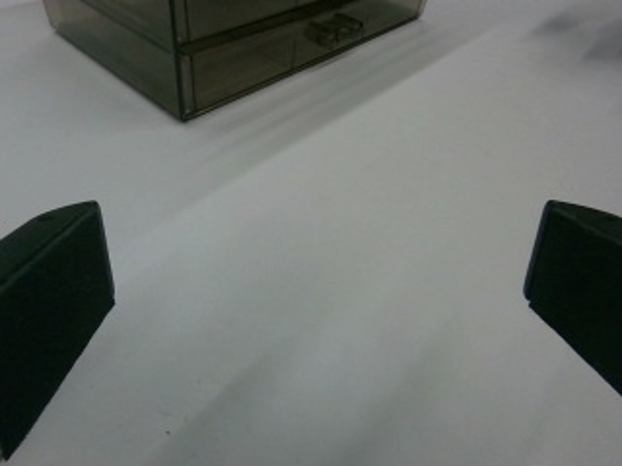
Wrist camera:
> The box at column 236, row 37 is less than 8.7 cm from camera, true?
Nope
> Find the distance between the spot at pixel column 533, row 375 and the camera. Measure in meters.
Maybe 0.143 m.
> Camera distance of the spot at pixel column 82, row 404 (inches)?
I'd estimate 4.6 in.
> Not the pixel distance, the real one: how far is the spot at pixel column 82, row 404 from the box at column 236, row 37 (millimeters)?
My estimate is 172 mm.
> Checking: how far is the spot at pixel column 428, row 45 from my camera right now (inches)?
Looks like 12.2 in.
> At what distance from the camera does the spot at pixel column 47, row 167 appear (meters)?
About 0.178 m from the camera.
